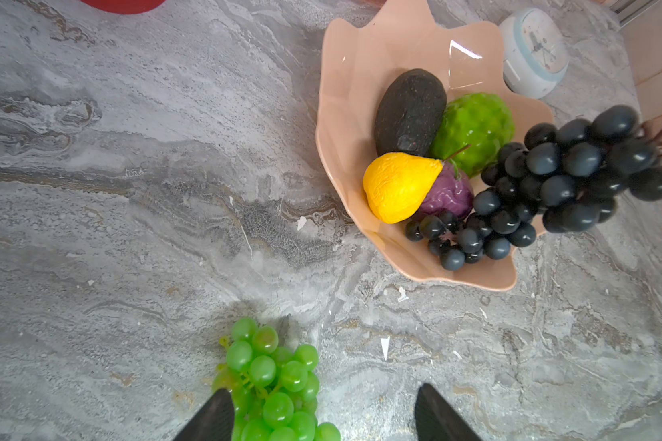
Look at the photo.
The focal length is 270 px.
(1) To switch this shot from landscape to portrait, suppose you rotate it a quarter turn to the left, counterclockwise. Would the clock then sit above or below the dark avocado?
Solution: above
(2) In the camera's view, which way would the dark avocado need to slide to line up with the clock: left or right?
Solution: right
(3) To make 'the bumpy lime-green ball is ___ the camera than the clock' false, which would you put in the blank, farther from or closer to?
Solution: farther from
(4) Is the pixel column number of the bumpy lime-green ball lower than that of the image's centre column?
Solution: no
